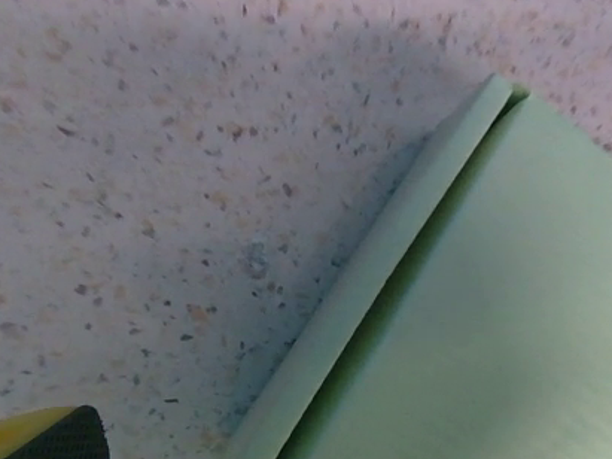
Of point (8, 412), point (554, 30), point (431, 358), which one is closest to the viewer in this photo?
point (431, 358)

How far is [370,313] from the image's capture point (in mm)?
115

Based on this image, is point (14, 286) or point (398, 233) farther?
point (14, 286)

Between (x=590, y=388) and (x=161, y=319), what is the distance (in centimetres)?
9.8

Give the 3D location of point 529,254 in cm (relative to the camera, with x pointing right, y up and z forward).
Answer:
(4.6, -0.5, 11.6)

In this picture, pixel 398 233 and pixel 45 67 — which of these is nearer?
pixel 398 233

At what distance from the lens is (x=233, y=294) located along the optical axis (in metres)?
0.146

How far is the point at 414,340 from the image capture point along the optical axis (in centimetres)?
11.0

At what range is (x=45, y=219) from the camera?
0.465ft

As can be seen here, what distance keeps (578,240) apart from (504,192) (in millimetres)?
20

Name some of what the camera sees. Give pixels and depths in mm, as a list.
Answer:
- main panel (538,362): 114 mm

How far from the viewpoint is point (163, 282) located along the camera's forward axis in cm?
14.4

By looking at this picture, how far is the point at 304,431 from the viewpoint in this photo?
10.9cm

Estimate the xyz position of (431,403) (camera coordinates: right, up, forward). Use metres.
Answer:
(0.024, -0.033, 0.110)

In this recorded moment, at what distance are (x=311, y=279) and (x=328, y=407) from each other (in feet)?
0.151

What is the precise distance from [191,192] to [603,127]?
4.79 inches

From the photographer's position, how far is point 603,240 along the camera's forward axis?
0.388ft

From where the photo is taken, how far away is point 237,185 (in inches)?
5.86
